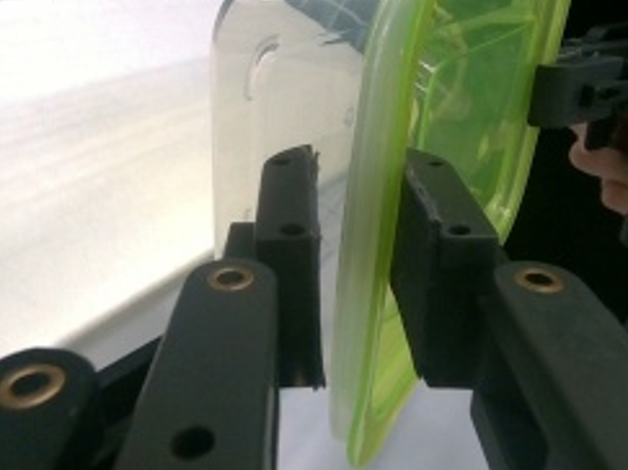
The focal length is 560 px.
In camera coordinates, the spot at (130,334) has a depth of 0.353m.
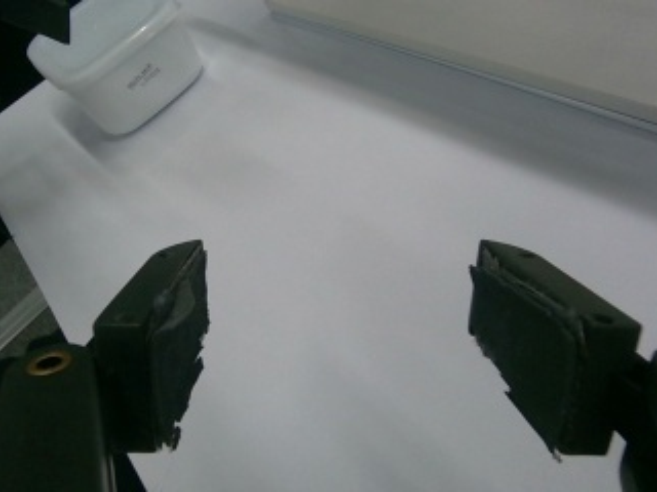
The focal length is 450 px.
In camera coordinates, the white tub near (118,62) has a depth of 0.322m.
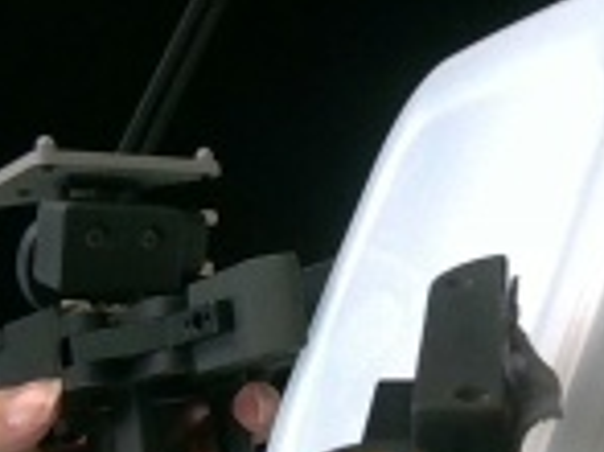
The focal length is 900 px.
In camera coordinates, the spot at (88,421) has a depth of 0.281m.
